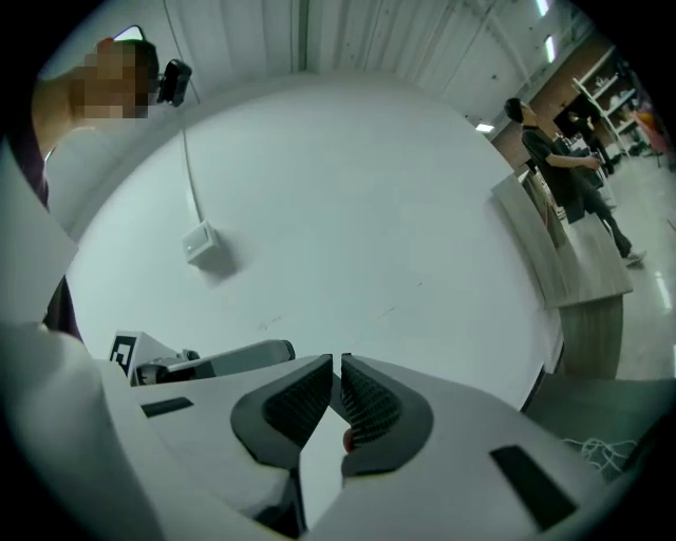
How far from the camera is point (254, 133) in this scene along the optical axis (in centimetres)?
47.0

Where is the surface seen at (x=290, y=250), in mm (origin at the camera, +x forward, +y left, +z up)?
(387, 118, 48)

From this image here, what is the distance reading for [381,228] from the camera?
1.419 feet

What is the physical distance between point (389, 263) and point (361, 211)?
166 millimetres

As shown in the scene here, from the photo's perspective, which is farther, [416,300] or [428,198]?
[428,198]

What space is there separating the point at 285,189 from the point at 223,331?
414 mm

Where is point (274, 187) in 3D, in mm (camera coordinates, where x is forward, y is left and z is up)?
(422, 190, 244)

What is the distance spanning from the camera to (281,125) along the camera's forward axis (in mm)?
495

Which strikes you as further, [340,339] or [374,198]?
[374,198]

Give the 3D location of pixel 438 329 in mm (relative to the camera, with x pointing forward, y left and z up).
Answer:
(385, -278, -163)

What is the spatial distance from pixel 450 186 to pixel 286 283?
0.70m

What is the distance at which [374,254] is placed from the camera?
412 millimetres

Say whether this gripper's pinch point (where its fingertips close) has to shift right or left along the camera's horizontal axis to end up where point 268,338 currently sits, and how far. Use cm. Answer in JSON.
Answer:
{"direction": "left", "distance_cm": 15.4}

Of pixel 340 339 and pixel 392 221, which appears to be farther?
pixel 392 221

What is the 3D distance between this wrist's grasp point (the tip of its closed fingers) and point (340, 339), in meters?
0.27

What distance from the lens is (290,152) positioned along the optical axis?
1.513 ft

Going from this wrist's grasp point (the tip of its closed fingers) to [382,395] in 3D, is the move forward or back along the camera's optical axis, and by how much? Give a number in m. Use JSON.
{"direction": "back", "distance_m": 0.046}

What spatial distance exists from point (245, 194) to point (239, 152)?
0.22 metres

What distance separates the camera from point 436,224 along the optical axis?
46.2 centimetres

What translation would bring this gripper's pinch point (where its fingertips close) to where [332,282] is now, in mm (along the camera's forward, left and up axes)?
(276, 8, 23)

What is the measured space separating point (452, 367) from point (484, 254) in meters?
0.41

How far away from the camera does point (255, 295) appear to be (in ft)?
1.16

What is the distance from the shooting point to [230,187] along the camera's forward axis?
406mm

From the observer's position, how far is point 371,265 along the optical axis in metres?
0.40

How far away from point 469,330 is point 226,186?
2.873 ft
